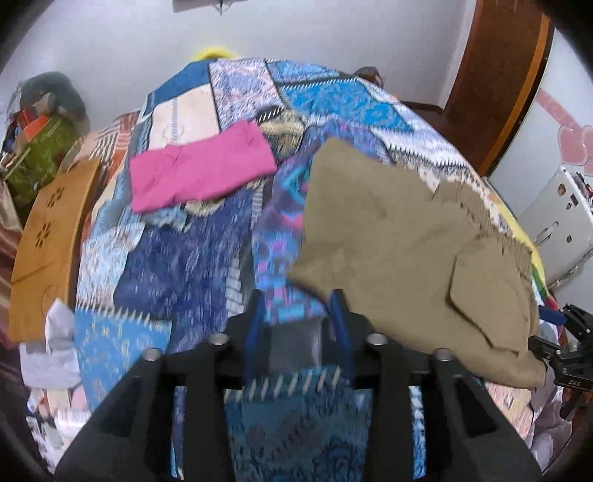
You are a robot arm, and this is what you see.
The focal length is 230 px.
- What's the camera depth reading for the spot at pixel 217,102 (millimeters)?
- around 443 millimetres
- What's the camera depth reading for the spot at pixel 288,66 (millimeters)?
- around 537 millimetres
- What's the camera depth reading for the spot at pixel 331,426 (millimeters)?
- around 110 millimetres
- What's the camera depth reading for the spot at pixel 305,409 (millimeters)?
- around 122 millimetres
- What's the camera depth reading for the spot at pixel 459,142 (millimeters)?
- around 1519 millimetres
- What's the camera depth reading for the spot at pixel 200,208 (millimeters)?
- around 333 millimetres
